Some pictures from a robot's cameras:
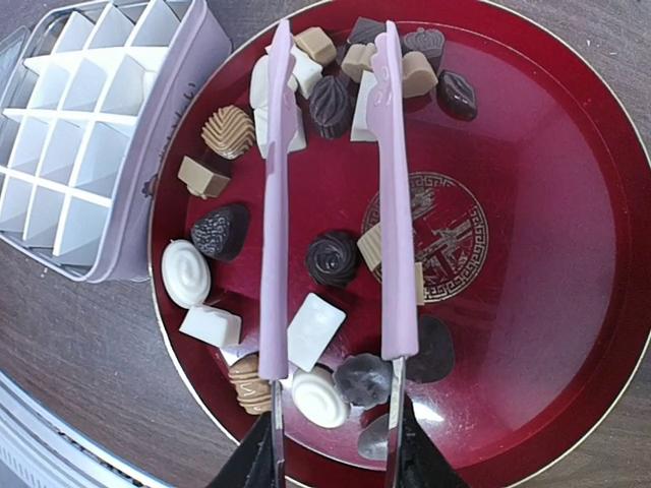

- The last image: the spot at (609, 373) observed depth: 14.8 cm
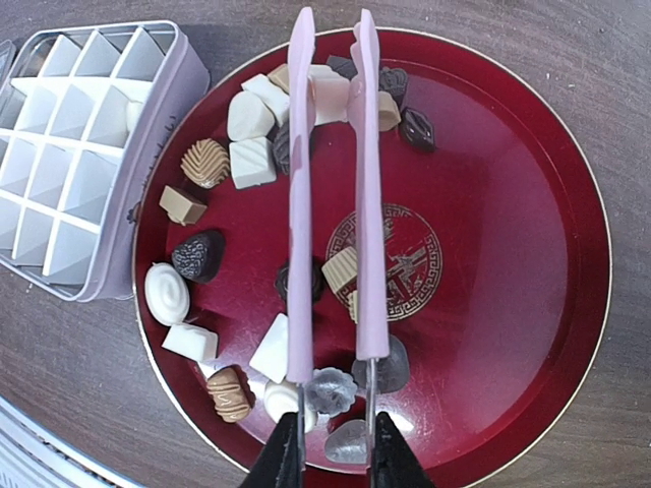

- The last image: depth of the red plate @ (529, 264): 19.9 cm
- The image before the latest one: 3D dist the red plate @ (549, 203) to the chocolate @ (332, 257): 13.0 cm
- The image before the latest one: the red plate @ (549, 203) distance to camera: 17.2 cm
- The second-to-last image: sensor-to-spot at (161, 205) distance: 17.8 cm
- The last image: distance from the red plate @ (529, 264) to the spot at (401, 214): 9.3 cm
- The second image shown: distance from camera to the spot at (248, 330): 20.1 cm
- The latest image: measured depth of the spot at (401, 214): 20.5 cm
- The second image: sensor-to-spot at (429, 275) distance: 20.0 cm
